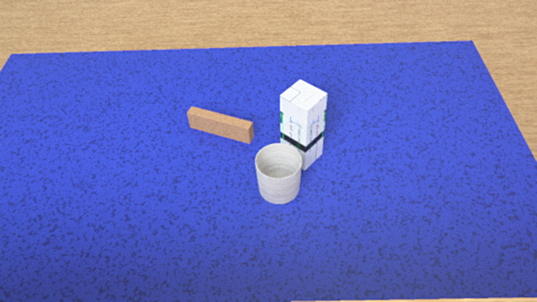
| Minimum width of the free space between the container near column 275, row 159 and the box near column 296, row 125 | 2.2 centimeters |
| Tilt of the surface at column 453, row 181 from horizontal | 0° |
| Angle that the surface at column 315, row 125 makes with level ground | 90° |
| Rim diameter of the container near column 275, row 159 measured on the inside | 7.9 centimeters |
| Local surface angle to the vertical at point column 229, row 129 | 0° |
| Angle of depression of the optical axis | 48° |
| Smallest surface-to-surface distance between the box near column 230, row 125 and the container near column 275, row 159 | 8.7 centimeters |
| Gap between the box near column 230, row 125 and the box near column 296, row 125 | 7.1 centimeters |
